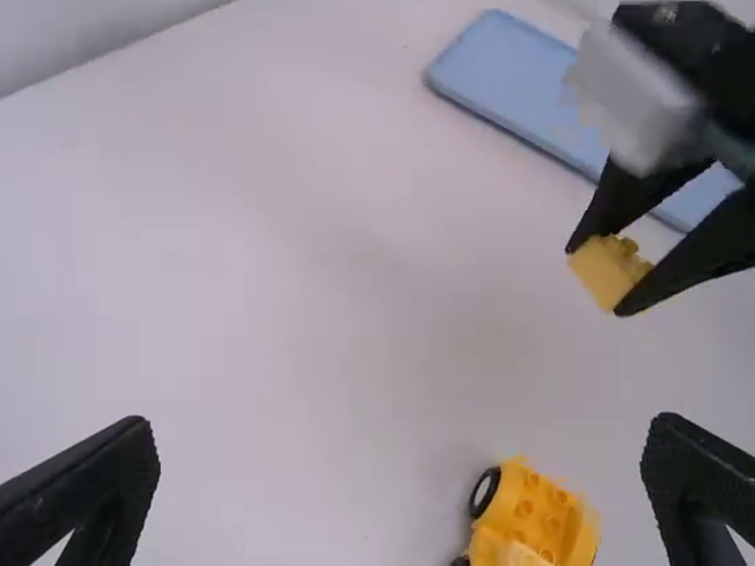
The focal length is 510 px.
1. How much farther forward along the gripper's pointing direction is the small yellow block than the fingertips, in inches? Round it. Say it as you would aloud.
Five inches.
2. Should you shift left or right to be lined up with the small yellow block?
Right.
